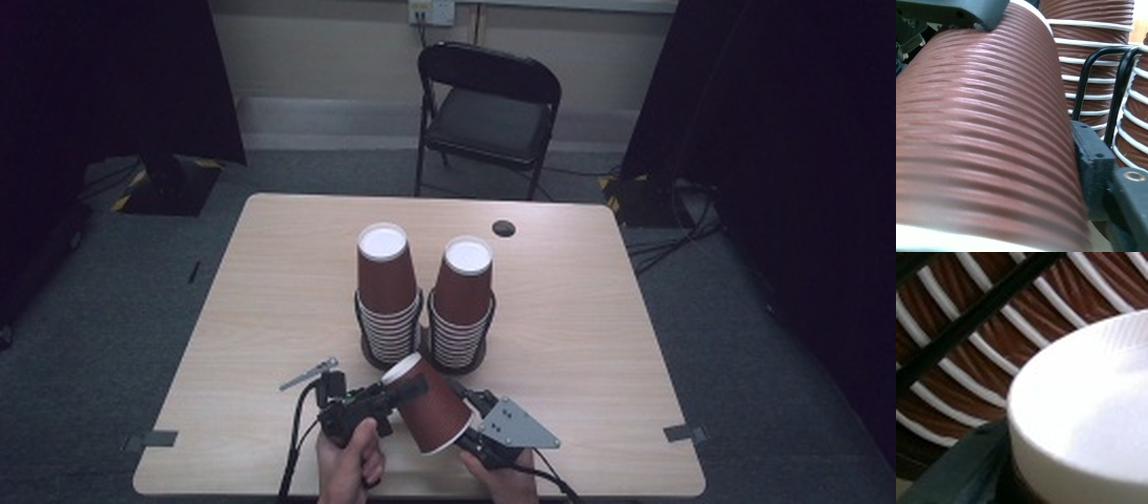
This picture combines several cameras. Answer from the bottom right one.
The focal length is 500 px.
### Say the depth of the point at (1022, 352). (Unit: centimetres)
Roughly 18.0 cm from the viewpoint.

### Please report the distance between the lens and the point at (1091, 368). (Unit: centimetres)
It's roughly 9.6 cm from the lens.

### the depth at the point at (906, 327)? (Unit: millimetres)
Roughly 181 mm from the viewpoint.

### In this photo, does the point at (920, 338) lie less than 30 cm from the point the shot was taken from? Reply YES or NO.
YES

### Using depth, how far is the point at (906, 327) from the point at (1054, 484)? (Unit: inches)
They're about 4.8 in apart.

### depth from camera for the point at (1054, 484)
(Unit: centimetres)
Maybe 6.8 cm.

